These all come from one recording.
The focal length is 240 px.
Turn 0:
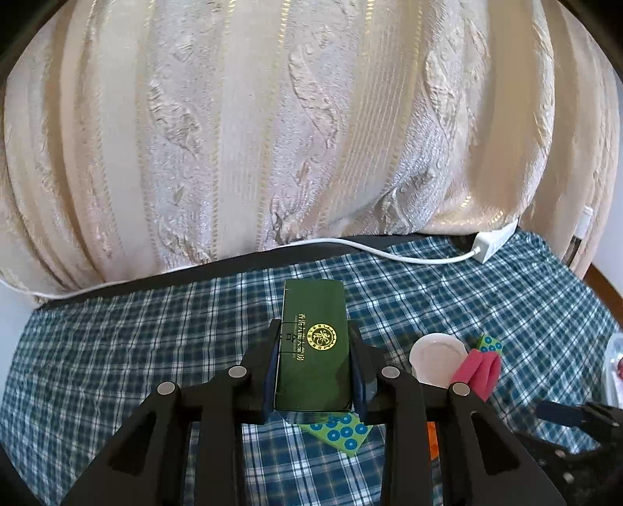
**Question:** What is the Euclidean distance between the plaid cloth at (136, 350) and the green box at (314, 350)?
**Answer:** 25.8 cm.

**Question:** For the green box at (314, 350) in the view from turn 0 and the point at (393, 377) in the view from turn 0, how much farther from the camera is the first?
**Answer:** 2.4 cm.

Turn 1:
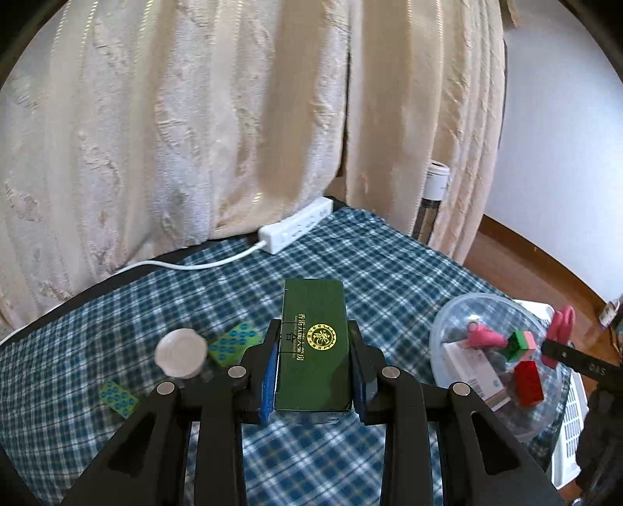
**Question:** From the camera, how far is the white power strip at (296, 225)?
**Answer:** 43.0 cm.

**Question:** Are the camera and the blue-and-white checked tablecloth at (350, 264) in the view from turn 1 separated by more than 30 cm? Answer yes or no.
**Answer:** Yes.

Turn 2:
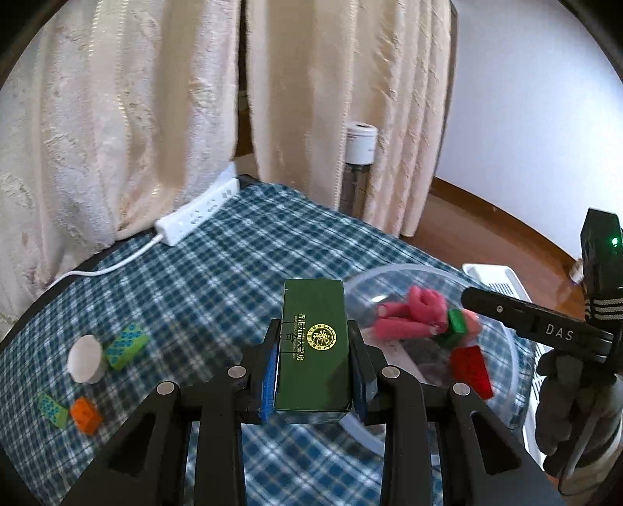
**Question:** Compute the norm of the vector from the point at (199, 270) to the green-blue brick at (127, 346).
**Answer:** 14.7 cm.

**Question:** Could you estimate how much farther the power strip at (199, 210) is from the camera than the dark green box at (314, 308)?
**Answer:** 26.5 cm.

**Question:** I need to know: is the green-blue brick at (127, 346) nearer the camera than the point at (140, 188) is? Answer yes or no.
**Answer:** Yes.

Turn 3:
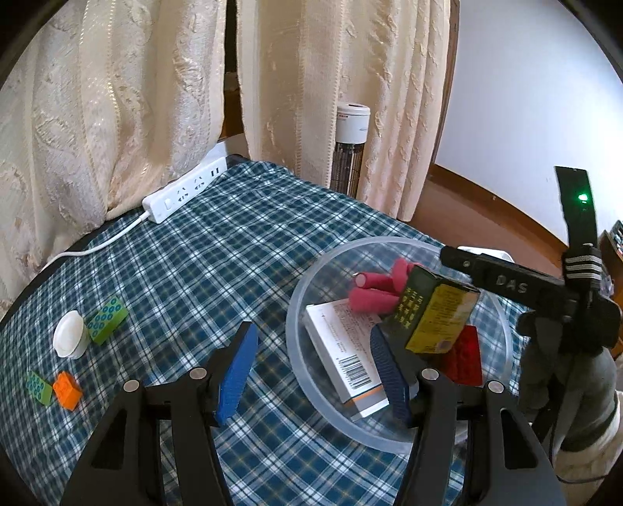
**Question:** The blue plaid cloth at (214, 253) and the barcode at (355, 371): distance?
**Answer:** 22.0 cm.

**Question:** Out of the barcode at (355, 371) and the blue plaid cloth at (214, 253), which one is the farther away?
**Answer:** The blue plaid cloth.

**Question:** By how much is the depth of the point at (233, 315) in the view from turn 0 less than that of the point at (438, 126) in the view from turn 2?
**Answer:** 76.9 cm.

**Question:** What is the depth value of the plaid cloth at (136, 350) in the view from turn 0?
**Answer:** 22.1 cm.

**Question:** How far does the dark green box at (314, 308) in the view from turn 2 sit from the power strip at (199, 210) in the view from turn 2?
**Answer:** 34.9 cm.

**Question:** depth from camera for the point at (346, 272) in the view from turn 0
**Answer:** 32.5 cm.

